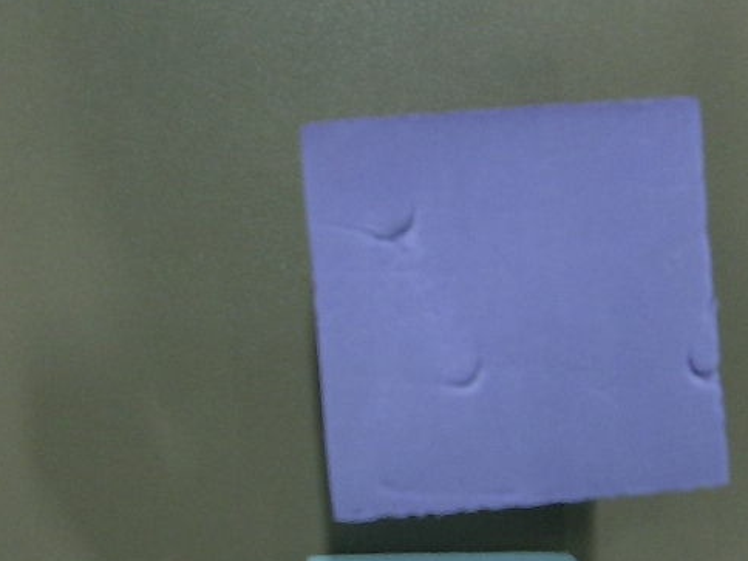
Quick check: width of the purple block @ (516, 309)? 6.0 cm.
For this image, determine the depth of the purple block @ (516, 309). 10.7 cm.
